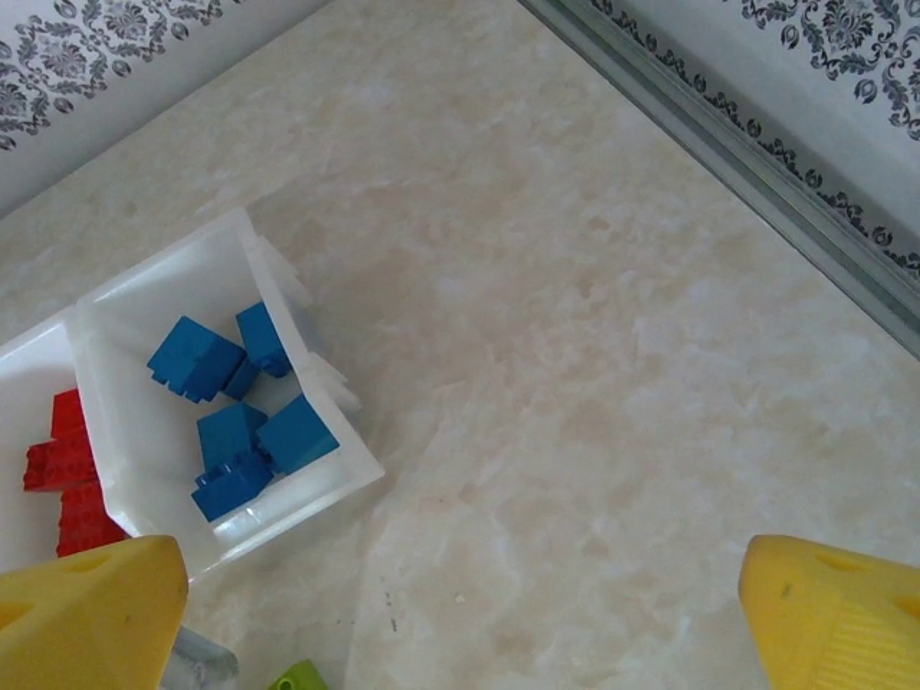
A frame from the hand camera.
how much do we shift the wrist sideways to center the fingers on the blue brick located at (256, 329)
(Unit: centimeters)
Looks like 13.1 cm left.

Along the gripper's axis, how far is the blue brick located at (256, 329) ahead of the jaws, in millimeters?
268 mm in the pointing direction.

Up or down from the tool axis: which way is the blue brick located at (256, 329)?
Move the gripper down.

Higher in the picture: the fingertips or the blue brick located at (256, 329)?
The blue brick located at (256, 329) is higher in the picture.

